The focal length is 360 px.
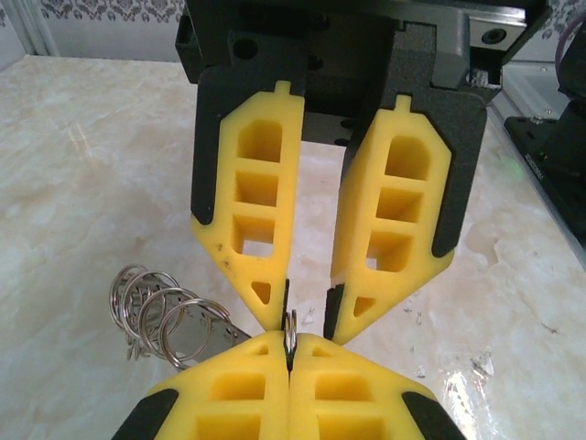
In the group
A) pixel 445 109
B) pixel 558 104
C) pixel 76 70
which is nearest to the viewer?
pixel 445 109

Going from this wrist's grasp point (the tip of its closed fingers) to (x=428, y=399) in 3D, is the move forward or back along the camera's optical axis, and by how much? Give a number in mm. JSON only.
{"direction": "back", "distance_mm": 31}

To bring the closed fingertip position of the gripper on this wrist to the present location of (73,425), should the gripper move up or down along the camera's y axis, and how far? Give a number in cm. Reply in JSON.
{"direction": "down", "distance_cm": 7.9}

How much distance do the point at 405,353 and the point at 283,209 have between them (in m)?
0.184

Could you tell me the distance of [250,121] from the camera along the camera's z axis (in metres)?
0.087

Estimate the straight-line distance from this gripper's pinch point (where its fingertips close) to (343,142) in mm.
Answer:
89

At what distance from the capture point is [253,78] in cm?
8.6

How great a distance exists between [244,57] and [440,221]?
0.214 feet

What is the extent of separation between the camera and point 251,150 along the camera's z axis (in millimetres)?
97

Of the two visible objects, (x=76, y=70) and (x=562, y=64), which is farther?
(x=76, y=70)

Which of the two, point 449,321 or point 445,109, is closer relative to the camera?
point 445,109

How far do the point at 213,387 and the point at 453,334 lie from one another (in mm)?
217

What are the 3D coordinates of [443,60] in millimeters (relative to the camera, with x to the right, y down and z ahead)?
(37, -38, 83)

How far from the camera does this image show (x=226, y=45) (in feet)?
0.329

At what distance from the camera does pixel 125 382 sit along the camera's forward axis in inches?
8.50

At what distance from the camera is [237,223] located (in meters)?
0.095

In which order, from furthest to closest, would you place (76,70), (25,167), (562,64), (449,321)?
(76,70), (25,167), (562,64), (449,321)

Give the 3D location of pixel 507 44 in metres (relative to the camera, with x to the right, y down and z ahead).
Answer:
(0.062, -0.050, 0.099)

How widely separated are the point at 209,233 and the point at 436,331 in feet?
0.679

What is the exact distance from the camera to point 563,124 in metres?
0.345

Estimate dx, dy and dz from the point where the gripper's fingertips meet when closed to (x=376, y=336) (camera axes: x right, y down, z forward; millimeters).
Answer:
(59, 42, 146)

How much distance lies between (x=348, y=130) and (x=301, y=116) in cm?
5.4

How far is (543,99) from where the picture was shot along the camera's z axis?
490 mm

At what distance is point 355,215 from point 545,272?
0.266 metres

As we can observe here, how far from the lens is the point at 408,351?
0.232m

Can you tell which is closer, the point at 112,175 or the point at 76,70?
the point at 112,175

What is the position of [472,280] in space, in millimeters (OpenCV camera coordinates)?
(142, 43, 273)
